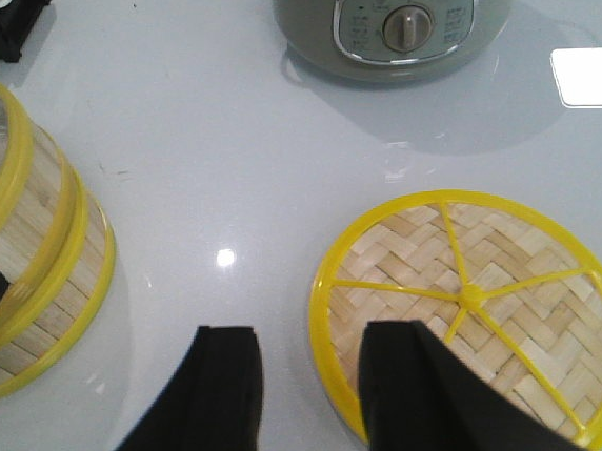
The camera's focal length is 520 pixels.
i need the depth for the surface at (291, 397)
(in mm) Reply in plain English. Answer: The depth is 371 mm.
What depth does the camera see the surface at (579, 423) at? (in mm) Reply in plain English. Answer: It's 326 mm away.
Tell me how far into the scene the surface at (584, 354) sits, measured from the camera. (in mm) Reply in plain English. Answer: Approximately 345 mm.
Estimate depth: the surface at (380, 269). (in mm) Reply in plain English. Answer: Looks like 388 mm.
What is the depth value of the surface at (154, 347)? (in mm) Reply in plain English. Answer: 400 mm or so.
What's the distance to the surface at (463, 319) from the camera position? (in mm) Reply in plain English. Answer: It's roughly 351 mm from the lens.
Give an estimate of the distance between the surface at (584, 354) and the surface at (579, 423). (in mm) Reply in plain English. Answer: approx 45 mm
